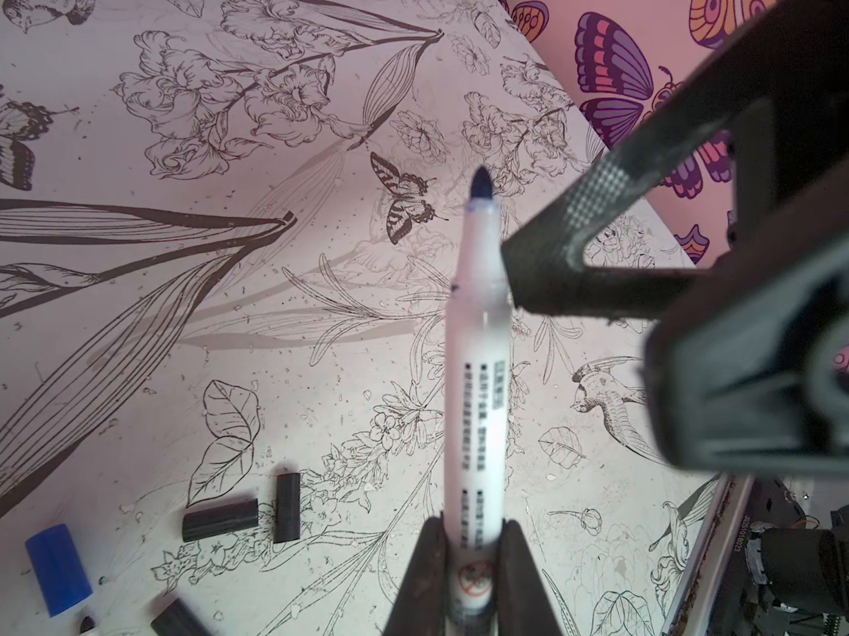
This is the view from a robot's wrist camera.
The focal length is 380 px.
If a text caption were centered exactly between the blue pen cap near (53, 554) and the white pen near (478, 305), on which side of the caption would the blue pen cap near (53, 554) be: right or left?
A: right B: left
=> B
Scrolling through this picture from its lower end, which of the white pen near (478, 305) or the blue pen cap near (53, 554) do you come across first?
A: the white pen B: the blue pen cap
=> B
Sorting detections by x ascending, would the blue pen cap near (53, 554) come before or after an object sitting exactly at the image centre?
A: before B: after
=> A
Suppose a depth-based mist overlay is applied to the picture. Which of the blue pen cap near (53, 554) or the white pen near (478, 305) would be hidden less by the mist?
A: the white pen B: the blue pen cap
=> A
